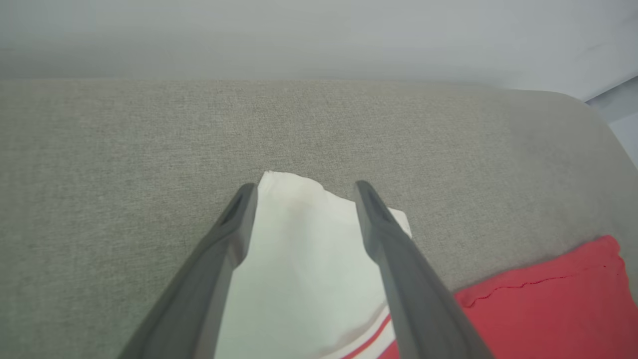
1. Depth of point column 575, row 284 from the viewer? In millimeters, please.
236 mm
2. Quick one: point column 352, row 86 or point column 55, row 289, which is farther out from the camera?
point column 352, row 86
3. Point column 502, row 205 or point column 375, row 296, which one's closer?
point column 375, row 296
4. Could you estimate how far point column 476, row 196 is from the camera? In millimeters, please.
242 mm
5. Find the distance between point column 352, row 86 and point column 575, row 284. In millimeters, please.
310 mm
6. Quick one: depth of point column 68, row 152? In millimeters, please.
162 mm
